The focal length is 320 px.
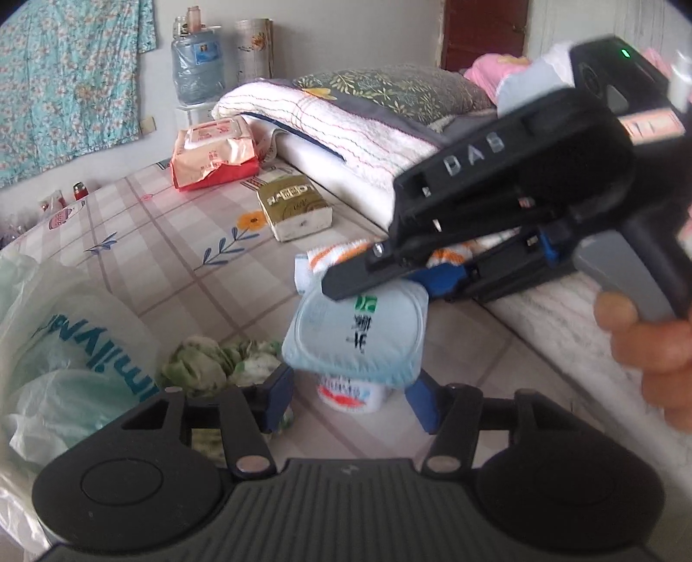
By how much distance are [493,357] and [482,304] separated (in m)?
0.051

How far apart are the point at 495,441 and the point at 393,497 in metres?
0.146

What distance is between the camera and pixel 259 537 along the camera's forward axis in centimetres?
4.3

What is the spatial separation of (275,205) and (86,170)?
179.4cm

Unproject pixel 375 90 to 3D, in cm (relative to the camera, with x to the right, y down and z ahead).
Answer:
(4.2, -32.6, 44.2)

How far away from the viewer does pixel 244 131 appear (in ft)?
1.290

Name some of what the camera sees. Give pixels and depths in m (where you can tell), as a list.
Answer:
- crumpled green-white cloth (216,363): 0.169 m
- gold tissue pack (294,208): 0.285 m
- pale green plastic bag (65,346)
- red-pink pack (212,151): 0.356 m
- folded white blanket (346,134): 0.338 m
- checked bedsheet (173,242): 0.303 m

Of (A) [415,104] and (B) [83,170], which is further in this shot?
(B) [83,170]

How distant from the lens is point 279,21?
1.390 meters

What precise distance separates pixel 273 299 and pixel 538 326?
201 millimetres

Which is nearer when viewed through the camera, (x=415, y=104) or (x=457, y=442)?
(x=457, y=442)

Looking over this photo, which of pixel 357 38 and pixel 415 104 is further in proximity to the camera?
pixel 357 38

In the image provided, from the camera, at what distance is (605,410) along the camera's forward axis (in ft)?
0.566

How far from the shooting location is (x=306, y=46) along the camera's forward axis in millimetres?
1599

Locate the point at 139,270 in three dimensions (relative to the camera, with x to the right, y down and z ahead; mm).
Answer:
(-204, -27, 275)

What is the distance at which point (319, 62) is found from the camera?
172.5 centimetres

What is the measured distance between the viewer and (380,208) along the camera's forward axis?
315 mm

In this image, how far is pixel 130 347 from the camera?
0.492 feet
